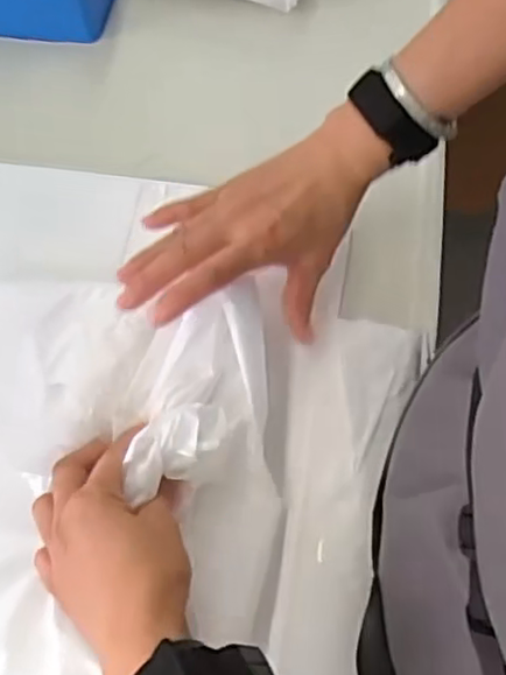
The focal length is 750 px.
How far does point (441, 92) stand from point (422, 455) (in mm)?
200

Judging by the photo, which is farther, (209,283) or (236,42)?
(236,42)

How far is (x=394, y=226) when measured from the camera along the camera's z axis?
52.6cm

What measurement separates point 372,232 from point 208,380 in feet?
0.556

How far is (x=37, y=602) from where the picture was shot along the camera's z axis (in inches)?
16.85

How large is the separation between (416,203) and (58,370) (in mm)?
260

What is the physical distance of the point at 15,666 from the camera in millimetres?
413

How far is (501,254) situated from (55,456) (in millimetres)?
296

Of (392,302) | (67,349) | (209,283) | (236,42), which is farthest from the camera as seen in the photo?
(236,42)

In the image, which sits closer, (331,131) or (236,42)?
(331,131)

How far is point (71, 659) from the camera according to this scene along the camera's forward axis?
403 millimetres

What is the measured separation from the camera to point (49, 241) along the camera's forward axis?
0.518 meters

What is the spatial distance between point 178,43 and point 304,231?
268mm

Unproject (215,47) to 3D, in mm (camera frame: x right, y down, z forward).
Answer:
(-32, -247, 623)

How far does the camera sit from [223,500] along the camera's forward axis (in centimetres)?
44.6

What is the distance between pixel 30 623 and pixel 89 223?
0.868 ft

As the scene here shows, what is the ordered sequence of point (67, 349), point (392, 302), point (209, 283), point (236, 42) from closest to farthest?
point (209, 283) → point (67, 349) → point (392, 302) → point (236, 42)

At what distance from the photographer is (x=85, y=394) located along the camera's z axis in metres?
0.467

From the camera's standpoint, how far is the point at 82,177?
1.783 ft

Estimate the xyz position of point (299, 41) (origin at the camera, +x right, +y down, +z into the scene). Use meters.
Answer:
(0.039, -0.254, 0.633)

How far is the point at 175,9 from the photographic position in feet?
1.992

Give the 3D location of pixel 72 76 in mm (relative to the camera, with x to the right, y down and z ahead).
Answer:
(-155, -225, 622)

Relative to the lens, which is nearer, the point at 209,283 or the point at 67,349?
the point at 209,283
